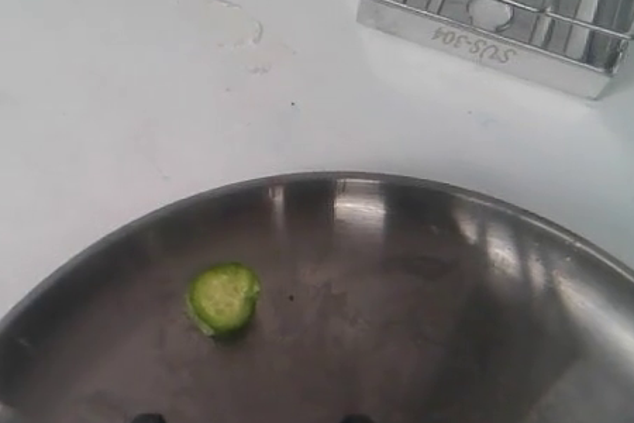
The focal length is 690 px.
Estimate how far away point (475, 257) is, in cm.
22.7
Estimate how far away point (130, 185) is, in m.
0.243
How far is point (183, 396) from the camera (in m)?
0.211
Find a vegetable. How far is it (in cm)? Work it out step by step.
Location: (223, 293)
Endpoints: (223, 264), (223, 336)
Size in pixels = 336 - 264 = 72 px
Actual size ≈ 2.3 cm
Depth = focal length · actual size / size in pixels = 690 · 2.3 / 72 = 22.0 cm
